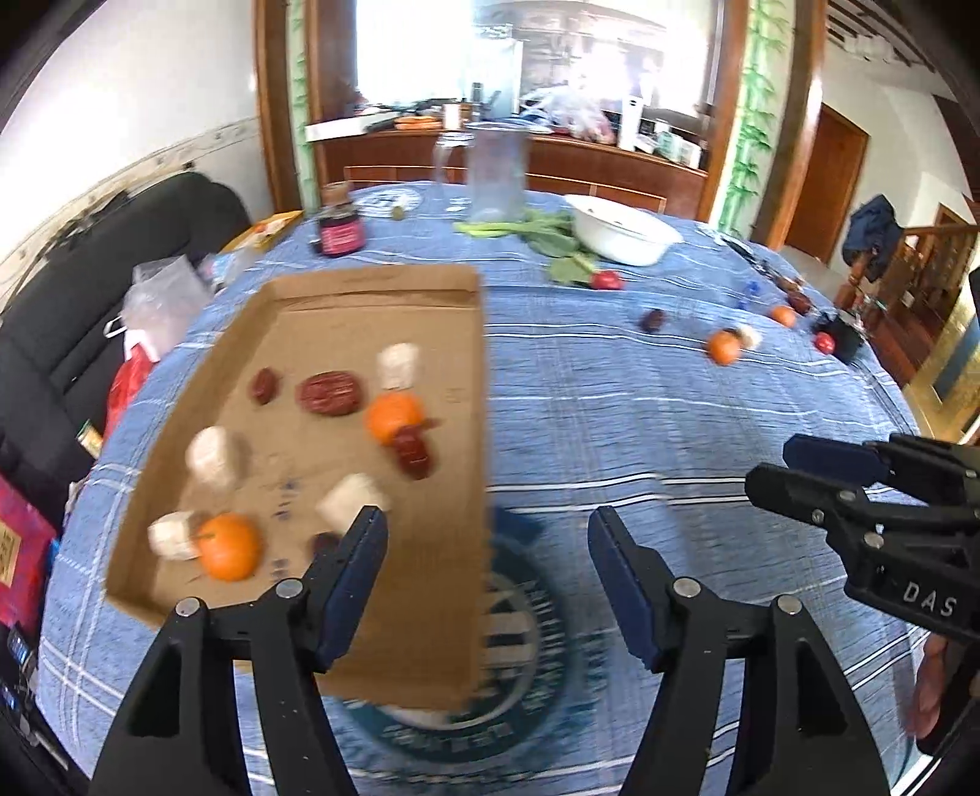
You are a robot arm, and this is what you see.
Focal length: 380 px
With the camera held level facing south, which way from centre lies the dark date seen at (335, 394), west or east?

east

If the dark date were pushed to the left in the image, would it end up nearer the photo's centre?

no

